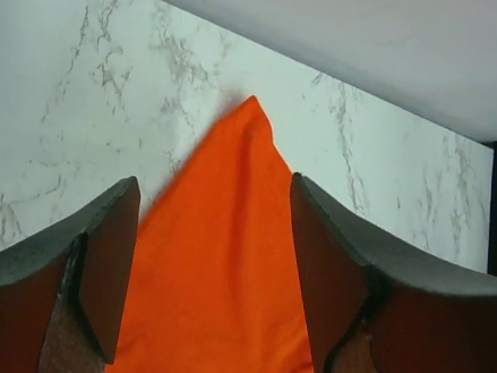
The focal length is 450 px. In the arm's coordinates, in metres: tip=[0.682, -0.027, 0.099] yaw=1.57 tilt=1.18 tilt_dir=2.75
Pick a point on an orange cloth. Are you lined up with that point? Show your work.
Orange cloth: pixel (214, 329)
Where the gripper would land if it went straight down: (103, 188)
Error right in the picture ≈ 0.071 m
Error up in the picture ≈ -0.076 m
Picture right, in the arm's axes = (cos(yaw), sin(yaw)) = (cos(1.57), sin(1.57)) = (0.001, 1.000)
Picture up, in the arm's axes = (-sin(yaw), cos(yaw)) = (-1.000, 0.001)
Move = error right × picture right + error up × picture up = 0.071 × (0.001, 1.000) + (-0.076) × (-1.000, 0.001) = (0.076, 0.071) m
Goal = tip + move = (0.682, -0.027) + (0.076, 0.071) = (0.758, 0.044) m
Distance to move = √(0.076² + 0.071²) = 0.104 m
Lined up (within 0.02 m)? 0.104 ≥ 0.02, so no
